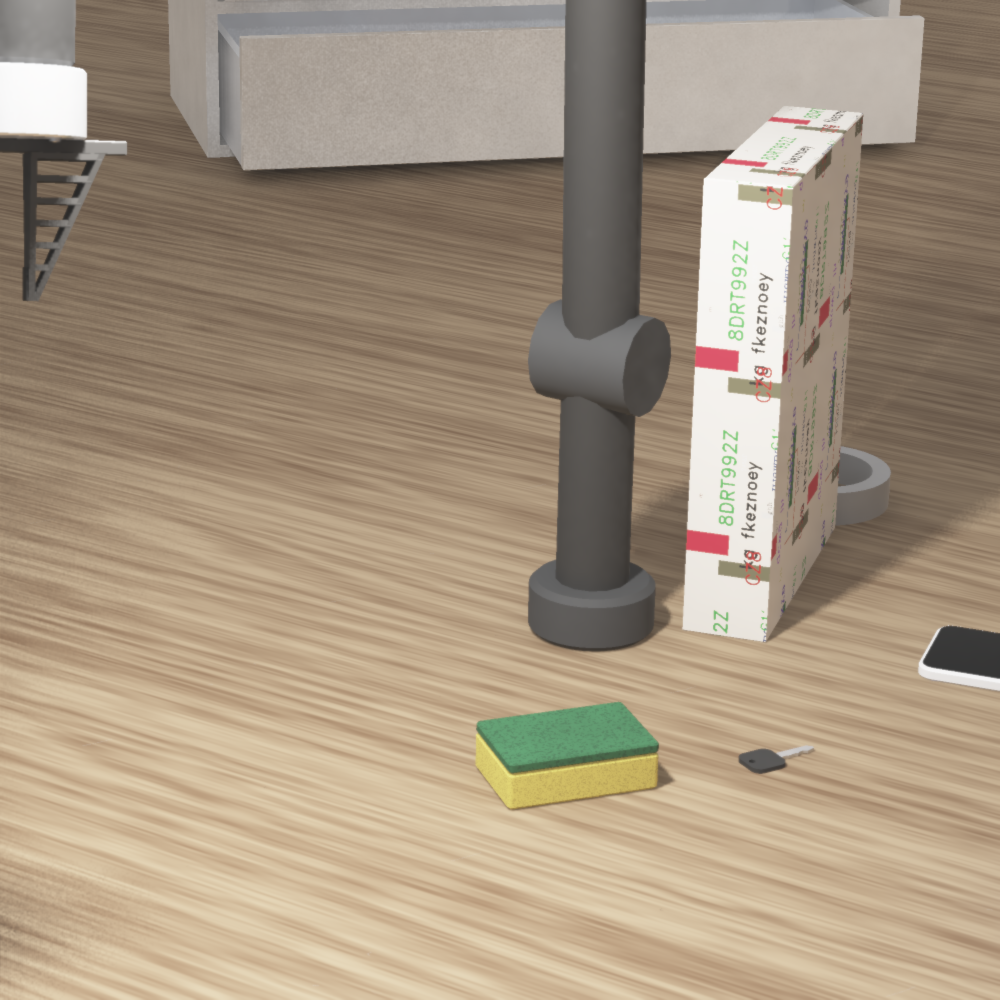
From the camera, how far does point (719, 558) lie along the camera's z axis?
5.549 ft

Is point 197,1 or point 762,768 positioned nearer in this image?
point 762,768

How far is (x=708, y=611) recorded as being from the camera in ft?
5.60

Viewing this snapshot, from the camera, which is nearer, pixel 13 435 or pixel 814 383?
pixel 814 383

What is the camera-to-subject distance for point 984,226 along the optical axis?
103.79 inches

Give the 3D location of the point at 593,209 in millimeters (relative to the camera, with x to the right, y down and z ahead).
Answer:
(55, -170, 1593)

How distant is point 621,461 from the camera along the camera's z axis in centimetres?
165.8

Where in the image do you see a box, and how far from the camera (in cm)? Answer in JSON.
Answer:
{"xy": [770, 367], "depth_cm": 163.8}

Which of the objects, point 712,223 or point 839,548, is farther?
point 839,548

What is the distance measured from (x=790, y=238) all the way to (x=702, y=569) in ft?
0.73

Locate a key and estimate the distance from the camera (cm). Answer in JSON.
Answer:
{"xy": [769, 759], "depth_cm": 154.3}

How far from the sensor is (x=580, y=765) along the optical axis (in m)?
1.49

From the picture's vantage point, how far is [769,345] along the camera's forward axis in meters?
1.63

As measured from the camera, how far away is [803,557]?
1786 millimetres

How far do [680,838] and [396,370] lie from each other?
0.81m

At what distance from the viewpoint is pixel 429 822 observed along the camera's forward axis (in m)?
1.47

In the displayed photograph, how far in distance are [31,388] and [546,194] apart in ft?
2.46

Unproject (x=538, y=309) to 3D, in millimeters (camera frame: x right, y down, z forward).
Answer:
(33, -165, 2353)

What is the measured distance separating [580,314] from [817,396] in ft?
0.69
